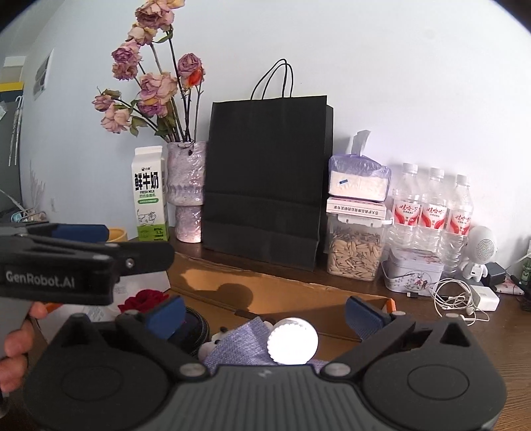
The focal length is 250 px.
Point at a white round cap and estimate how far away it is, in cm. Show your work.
Pixel: (294, 340)
Edges: (267, 341), (318, 341)
Span in pixels = 318 - 267 = 51 px
True span: about 3.9 cm
Depth = focal length * true span / span in pixels = 250 * 3.9 / 51 = 19.1 cm
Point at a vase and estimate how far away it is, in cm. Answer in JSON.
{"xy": [185, 181], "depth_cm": 51.8}
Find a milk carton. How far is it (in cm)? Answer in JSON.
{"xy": [148, 165], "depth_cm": 49.5}
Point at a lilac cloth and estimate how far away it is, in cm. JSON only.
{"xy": [244, 346], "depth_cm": 18.0}
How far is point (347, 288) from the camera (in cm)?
40.8
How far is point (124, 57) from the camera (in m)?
0.337
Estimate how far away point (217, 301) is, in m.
0.341
